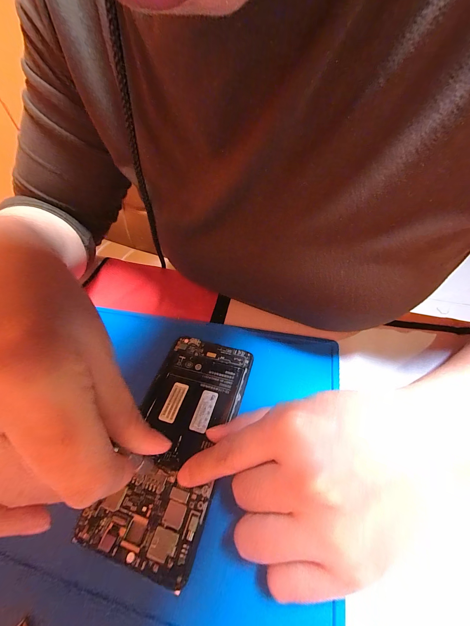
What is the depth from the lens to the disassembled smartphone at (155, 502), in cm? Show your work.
Edges: (205, 341), (129, 569)
Physical size across the line of sight ≈ 17.3 cm
Size in pixels = √((205 − 129)² + (569 − 341)²) = 240 px
Focal length ≈ 250 px
Distance = focal length × physical size / size in pixels = 250 × 17.3 / 240 = 18.0 cm
